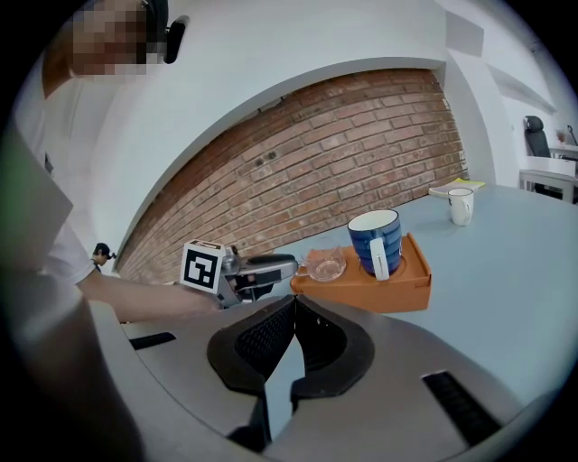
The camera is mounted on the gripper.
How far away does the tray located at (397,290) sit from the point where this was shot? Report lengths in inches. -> 6.5
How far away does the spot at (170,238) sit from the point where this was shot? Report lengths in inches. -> 34.3
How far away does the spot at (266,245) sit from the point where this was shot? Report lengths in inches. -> 29.3
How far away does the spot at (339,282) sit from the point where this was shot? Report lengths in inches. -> 8.7
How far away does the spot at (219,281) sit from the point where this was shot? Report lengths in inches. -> 7.0
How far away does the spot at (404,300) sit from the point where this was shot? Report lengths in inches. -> 6.6
